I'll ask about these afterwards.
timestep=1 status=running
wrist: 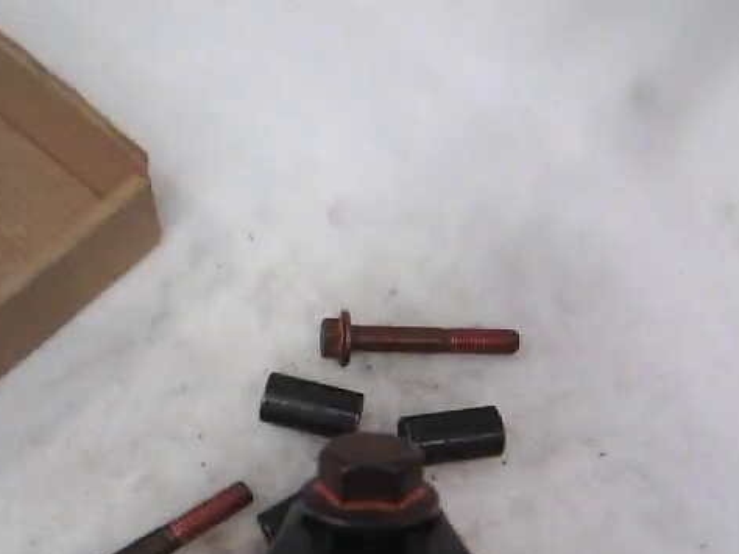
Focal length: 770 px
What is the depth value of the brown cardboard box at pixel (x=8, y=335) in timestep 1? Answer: Close to 26.1 centimeters.
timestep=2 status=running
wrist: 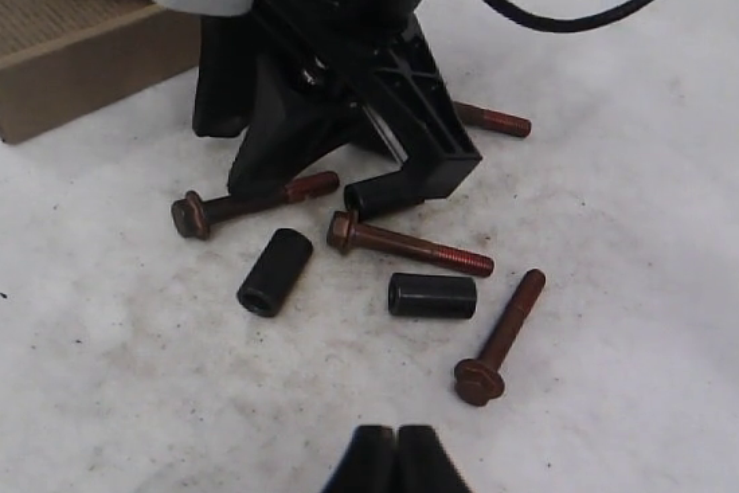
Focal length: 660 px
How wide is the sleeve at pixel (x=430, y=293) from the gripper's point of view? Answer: Something like 1.7 centimeters.
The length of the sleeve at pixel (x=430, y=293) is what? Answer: It's 3.6 centimeters long.
